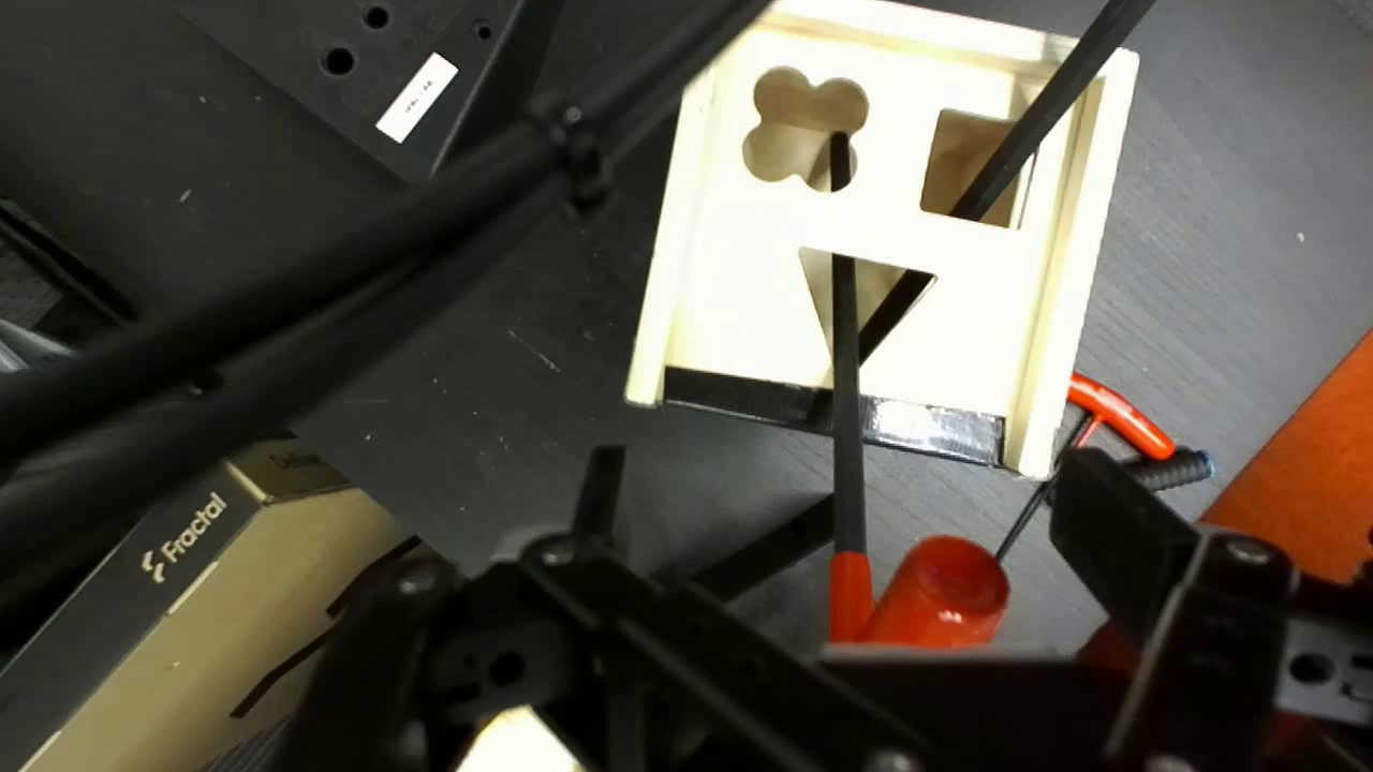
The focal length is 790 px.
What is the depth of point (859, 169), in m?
0.254
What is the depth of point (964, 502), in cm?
39.4
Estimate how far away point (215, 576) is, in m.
0.490
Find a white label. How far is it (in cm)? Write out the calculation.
Location: (422, 92)
Opposite edges: (387, 134), (446, 61)
Size in pixels = √((446 − 387)² + (134 − 61)²) = 94 px
Physical size ≈ 4.1 cm
Depth = focal length × physical size ÷ size in pixels = 790 × 4.1 ÷ 94 = 34.5 cm
